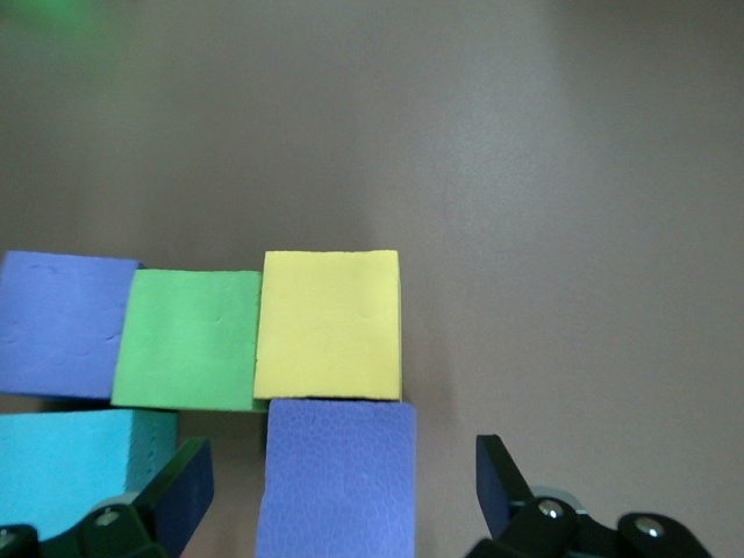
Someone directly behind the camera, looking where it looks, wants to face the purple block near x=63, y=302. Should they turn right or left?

left

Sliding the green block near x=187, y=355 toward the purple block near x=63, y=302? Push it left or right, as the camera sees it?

left

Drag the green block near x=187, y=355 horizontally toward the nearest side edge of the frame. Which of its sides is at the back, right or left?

right

